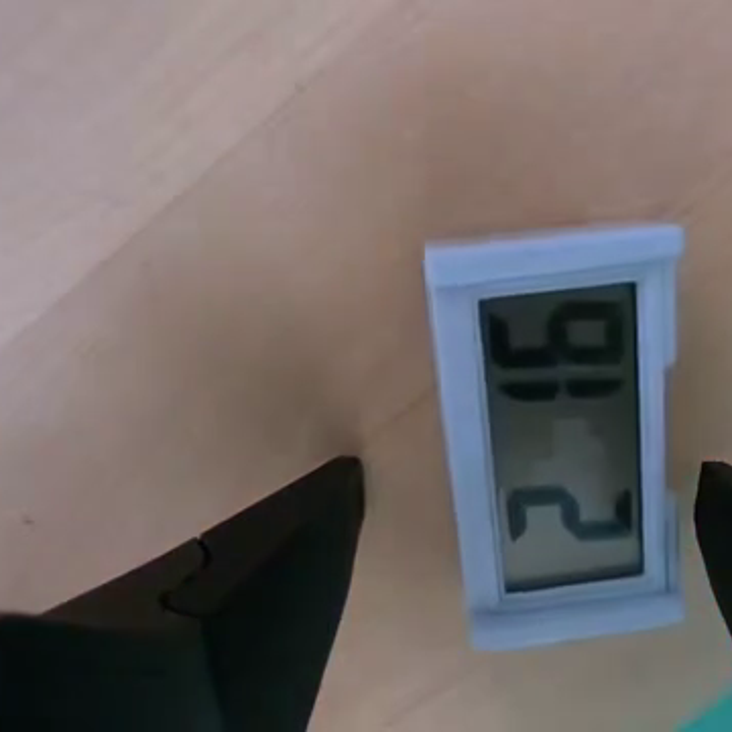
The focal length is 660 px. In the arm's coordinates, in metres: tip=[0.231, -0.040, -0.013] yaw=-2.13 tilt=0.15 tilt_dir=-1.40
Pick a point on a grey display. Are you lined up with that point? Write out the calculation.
Grey display: pixel (564, 440)
Where the gripper would land: (524, 487)
Offset right in the picture ~ 0.005 m
Offset up in the picture ~ 0.011 m
Picture right, in the arm's axes = (cos(yaw), sin(yaw)) = (cos(-2.13), sin(-2.13)) = (-0.531, -0.848)
Picture up, in the arm's axes = (-sin(yaw), cos(yaw)) = (0.848, -0.531)
Move = offset right * picture right + offset up * picture up = 0.005 * (-0.531, -0.848) + 0.011 * (0.848, -0.531) = (0.007, -0.010) m
Goal = tip + move = (0.231, -0.040) + (0.007, -0.010) = (0.238, -0.050) m
Distance to move = sqrt(0.007**2 + (-0.010)**2) = 0.012 m
Lined up (within 0.02 m)? 0.012 < 0.02, so yes
